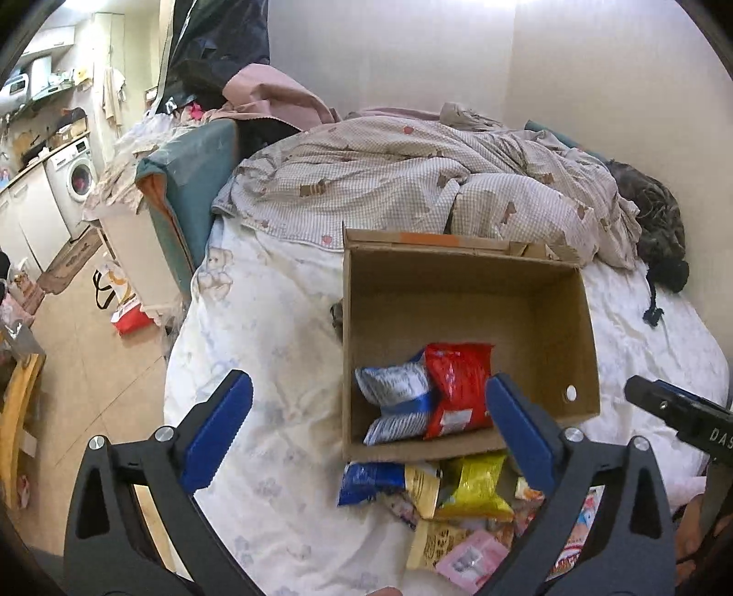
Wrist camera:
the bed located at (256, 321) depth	0.387 metres
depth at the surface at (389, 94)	1.327 metres
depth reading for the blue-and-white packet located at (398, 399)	0.257 metres
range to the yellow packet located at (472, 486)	0.192 metres
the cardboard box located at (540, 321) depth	0.351 metres
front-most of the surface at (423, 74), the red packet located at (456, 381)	The red packet located at (456, 381)
